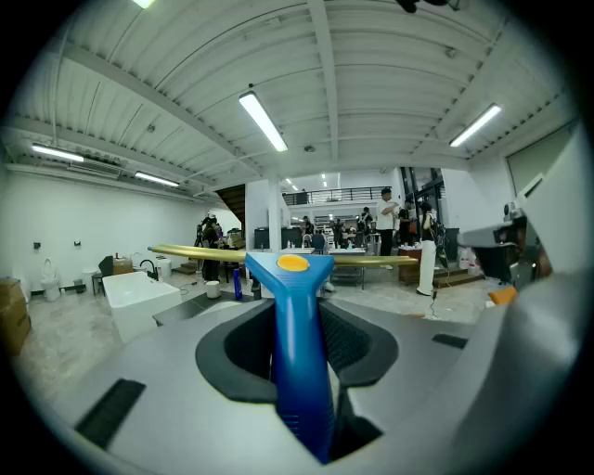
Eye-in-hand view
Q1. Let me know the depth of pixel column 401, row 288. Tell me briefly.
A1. I'd say 7.3 feet.

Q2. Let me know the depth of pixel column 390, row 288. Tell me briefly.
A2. I'd say 7.5 feet.

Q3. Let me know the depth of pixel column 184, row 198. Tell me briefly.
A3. I'd say 12.3 feet.

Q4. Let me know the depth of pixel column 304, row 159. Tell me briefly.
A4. I'd say 9.8 feet.

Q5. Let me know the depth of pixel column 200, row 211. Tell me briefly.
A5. I'd say 15.2 feet.

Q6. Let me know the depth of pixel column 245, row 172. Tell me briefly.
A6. I'd say 11.1 feet.

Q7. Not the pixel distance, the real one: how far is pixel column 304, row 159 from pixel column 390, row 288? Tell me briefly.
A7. My estimate is 10.8 feet.

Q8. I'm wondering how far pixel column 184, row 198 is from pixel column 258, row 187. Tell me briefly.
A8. 8.1 feet

